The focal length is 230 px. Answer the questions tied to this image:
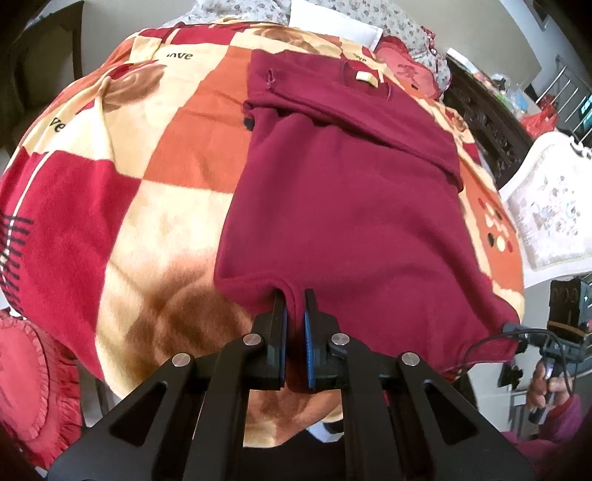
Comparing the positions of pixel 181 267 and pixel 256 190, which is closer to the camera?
pixel 181 267

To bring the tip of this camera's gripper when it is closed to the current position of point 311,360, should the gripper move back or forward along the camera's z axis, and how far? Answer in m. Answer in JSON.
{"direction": "back", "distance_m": 0.059}

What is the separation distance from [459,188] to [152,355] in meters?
0.450

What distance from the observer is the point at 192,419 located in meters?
0.051

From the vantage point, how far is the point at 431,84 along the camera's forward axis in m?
0.744

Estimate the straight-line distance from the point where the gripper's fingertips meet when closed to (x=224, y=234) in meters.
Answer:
0.069

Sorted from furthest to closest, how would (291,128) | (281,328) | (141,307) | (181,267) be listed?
(291,128) → (181,267) → (141,307) → (281,328)

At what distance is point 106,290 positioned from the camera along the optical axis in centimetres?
11.3

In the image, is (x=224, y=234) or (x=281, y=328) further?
(x=224, y=234)

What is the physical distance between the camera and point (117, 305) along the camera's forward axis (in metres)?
0.113

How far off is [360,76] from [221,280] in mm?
419

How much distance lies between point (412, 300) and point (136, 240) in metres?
0.240

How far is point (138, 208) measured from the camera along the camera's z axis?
0.492 feet

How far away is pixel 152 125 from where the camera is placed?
0.182 metres

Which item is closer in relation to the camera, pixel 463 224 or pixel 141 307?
pixel 141 307

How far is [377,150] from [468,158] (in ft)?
1.380

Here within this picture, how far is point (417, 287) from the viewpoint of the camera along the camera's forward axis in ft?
0.640

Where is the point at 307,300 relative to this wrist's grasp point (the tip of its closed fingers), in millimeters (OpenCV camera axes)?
(7, -8, -28)

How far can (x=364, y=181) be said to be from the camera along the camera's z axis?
8.93 inches

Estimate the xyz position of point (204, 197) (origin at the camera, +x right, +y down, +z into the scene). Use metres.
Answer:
(-0.074, -0.037, 0.178)

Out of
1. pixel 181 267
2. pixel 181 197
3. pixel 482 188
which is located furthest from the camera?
pixel 482 188

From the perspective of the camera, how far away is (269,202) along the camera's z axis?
0.602 feet

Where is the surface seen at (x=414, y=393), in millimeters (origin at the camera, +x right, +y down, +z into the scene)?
(37, 45, 50)

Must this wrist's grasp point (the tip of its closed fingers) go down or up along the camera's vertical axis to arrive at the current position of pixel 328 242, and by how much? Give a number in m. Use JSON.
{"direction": "up", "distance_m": 0.034}

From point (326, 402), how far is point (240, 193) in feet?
0.580

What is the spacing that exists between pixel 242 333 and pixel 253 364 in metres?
0.080

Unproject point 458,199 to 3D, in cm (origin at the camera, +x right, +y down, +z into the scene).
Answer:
(26.6, -6.9, 29.0)
